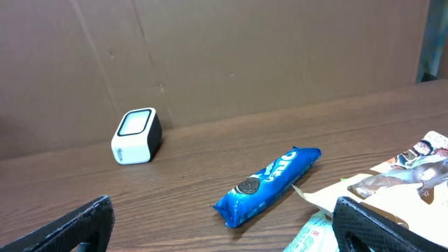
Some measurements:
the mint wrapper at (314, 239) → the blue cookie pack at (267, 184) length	99 mm.
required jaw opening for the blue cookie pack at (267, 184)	48 mm.
